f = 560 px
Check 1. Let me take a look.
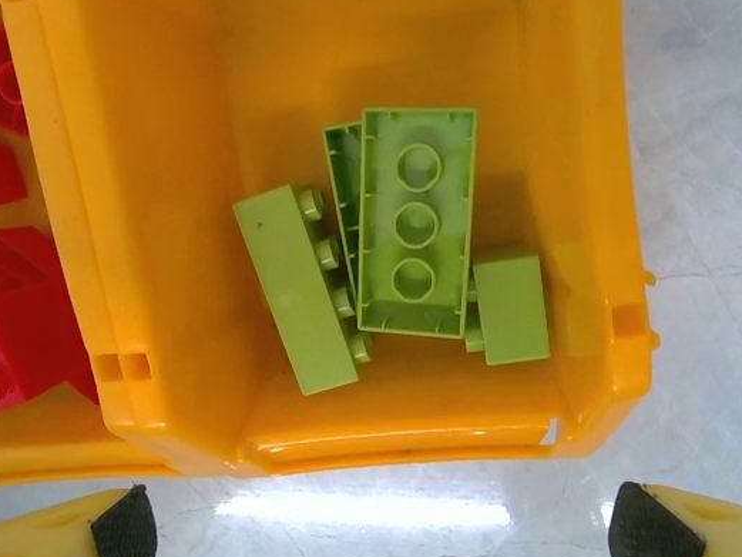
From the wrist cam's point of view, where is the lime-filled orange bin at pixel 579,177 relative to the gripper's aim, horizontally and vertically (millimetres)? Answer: Right 42 mm, up 45 mm.
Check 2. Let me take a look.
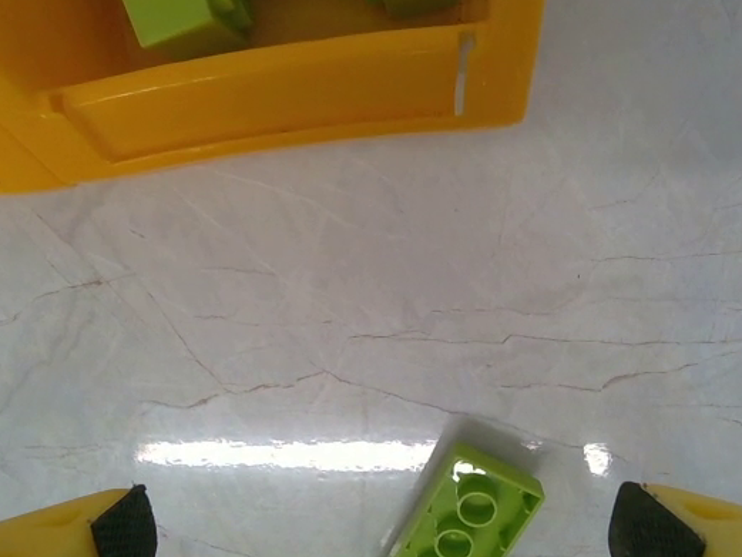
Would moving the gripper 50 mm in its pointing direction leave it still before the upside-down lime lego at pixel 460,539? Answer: Yes.
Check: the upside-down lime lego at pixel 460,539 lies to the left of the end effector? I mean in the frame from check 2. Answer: No.
